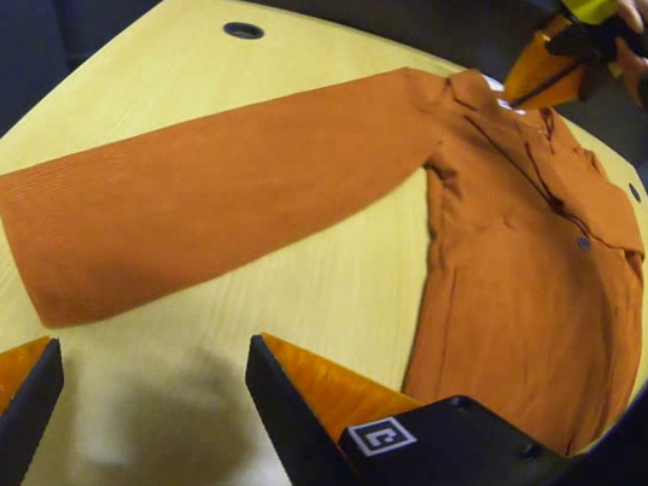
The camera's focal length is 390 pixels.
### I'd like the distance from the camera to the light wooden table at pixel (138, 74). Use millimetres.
296 millimetres

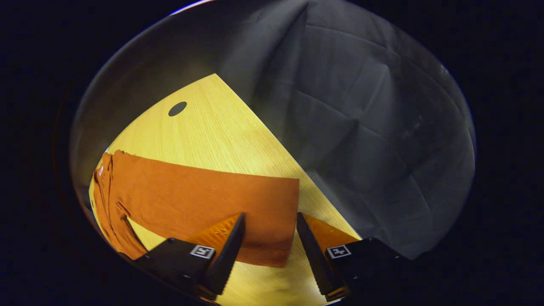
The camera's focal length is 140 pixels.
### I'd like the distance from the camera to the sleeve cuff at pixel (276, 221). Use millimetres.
119 millimetres

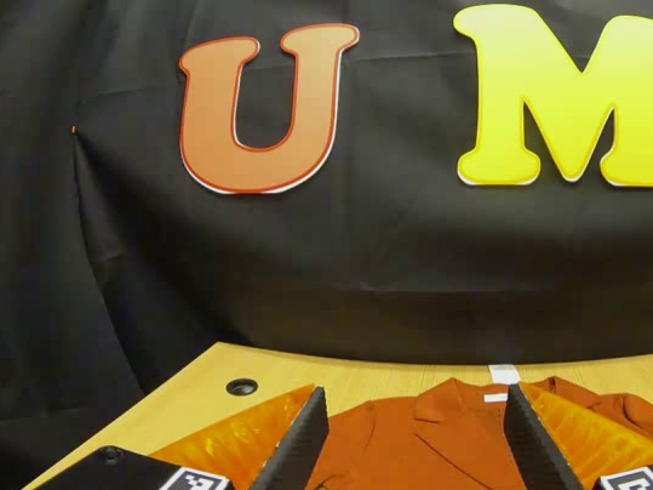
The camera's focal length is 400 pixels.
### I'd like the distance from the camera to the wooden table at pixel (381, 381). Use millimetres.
572 millimetres

